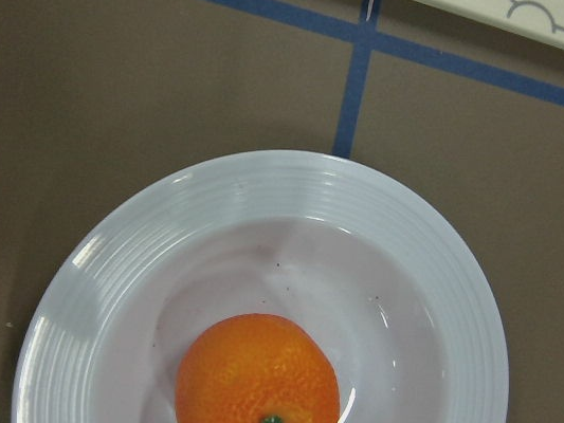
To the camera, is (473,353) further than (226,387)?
Yes

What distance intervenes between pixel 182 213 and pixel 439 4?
18.0 centimetres

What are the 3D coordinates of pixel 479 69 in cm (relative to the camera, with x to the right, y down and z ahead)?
(11.2, -8.0, 27.9)

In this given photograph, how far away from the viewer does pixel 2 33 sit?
219 millimetres

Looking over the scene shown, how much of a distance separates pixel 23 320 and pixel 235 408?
0.11 meters

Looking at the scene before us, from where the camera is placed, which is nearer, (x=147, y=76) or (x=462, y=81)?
(x=147, y=76)

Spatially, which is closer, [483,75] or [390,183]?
[390,183]

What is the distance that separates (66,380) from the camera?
7.80 inches

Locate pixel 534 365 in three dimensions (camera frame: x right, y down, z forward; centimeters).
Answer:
(14.7, 9.0, 29.0)

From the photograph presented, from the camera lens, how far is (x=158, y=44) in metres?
0.24

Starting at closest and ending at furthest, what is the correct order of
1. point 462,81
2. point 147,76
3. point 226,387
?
point 226,387 → point 147,76 → point 462,81

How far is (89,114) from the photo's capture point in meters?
0.23

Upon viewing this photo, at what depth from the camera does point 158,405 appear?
8.84 inches

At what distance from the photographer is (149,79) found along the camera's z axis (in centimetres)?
23.5

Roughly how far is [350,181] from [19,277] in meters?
0.15

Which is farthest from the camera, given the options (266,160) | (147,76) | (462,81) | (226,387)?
(462,81)

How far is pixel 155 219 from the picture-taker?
202mm

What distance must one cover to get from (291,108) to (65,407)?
171mm

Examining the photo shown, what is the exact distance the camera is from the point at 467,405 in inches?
9.42

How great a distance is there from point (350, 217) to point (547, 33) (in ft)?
0.55

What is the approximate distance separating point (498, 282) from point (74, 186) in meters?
0.23

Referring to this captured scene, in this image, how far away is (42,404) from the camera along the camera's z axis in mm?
194

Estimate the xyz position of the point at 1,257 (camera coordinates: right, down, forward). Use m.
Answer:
(-0.125, 0.021, 0.218)
